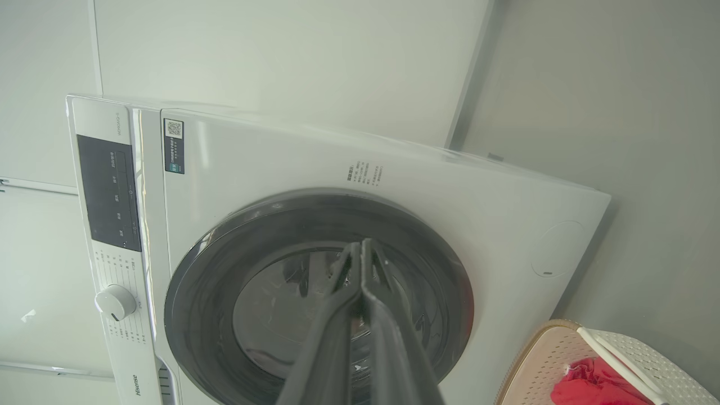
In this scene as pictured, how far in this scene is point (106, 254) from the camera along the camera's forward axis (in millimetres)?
369

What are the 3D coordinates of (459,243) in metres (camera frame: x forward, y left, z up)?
(0.407, -0.145, -0.028)

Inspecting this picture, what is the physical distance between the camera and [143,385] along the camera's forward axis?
0.46 m

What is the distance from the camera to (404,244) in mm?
368

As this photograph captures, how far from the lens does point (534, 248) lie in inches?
16.36

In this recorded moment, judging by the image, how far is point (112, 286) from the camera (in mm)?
387

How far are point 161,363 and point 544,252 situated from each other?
2.090 feet

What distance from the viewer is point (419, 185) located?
370mm

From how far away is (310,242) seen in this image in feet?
1.22

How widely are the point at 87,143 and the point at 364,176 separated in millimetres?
331

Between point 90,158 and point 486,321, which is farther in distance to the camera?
point 486,321

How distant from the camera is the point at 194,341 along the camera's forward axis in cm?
38.3

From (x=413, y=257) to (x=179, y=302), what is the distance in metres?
0.32

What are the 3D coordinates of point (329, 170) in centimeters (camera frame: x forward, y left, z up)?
(35.2, 3.9, 6.9)

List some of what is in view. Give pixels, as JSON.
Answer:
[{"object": "basket", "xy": [551, 360]}]

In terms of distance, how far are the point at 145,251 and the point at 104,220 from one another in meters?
0.06
